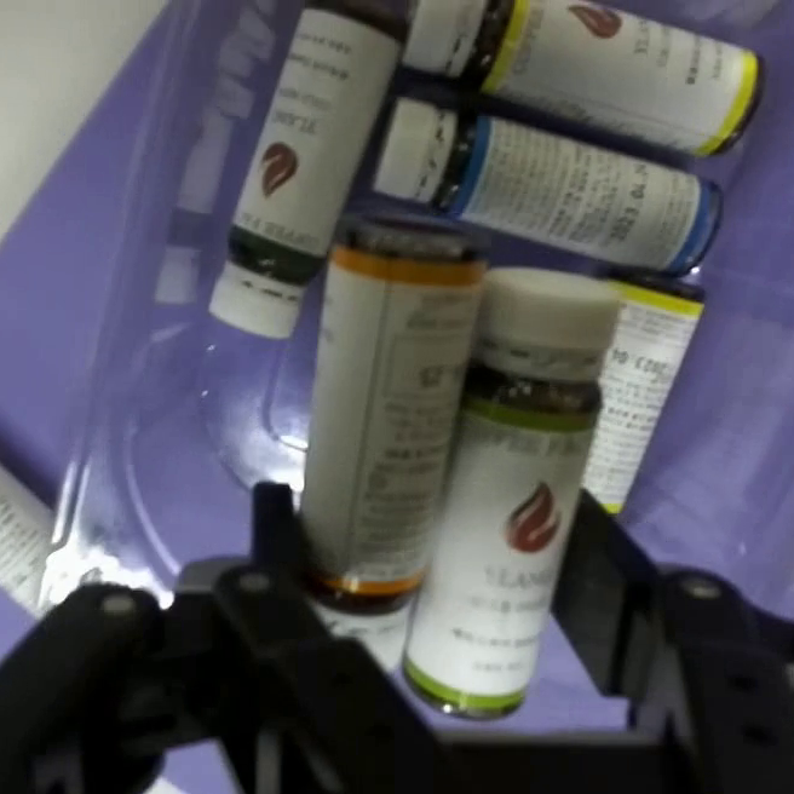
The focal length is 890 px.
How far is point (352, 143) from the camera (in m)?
0.199
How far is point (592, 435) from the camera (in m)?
0.146
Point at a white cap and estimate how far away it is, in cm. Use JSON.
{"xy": [258, 303], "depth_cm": 21.0}
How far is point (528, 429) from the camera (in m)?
0.140
